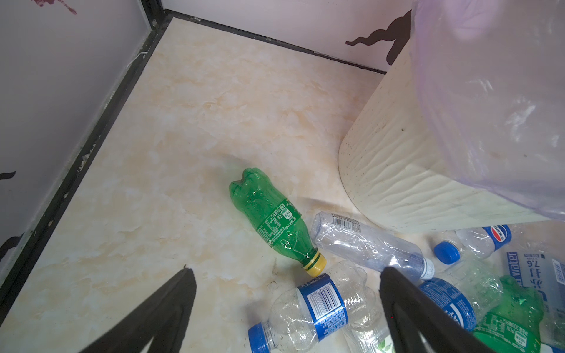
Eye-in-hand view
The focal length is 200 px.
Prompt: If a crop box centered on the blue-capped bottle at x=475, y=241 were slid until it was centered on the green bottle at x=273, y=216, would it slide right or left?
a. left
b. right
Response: a. left

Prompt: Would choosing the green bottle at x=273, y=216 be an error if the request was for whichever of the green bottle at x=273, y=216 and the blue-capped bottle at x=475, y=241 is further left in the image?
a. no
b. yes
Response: a. no

